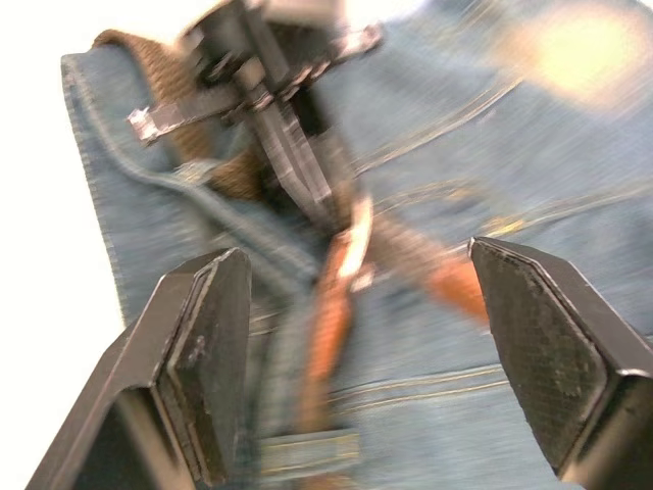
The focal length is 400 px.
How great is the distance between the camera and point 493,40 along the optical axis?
29.9 cm

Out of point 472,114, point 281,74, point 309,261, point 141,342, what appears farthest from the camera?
point 472,114

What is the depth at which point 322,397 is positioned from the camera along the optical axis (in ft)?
0.548

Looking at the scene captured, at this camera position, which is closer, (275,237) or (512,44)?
(275,237)

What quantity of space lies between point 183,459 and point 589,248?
0.232m

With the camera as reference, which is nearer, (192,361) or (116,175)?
(192,361)

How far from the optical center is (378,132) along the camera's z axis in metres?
0.249

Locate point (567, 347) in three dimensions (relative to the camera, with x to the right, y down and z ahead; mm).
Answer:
(40, 17, 65)

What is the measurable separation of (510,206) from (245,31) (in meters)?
0.173

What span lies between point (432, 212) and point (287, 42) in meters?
0.123

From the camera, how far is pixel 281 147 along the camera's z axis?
0.155 m

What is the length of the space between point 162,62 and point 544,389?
21.3cm

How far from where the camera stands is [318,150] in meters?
0.169

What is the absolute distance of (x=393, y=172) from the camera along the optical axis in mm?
235

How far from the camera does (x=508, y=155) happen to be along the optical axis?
25.0 centimetres

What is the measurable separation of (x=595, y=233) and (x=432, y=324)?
11.6 centimetres

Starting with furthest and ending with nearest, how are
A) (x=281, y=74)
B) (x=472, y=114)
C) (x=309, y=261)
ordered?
(x=472, y=114), (x=309, y=261), (x=281, y=74)

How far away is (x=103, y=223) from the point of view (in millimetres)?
204

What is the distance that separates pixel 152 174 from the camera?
0.205 m

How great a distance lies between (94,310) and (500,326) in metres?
0.182

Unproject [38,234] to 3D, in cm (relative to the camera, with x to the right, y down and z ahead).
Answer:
(-15.1, -0.4, 20.6)

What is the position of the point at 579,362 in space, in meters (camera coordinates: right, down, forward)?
(0.040, 0.019, 0.062)

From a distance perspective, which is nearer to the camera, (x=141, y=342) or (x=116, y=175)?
(x=141, y=342)
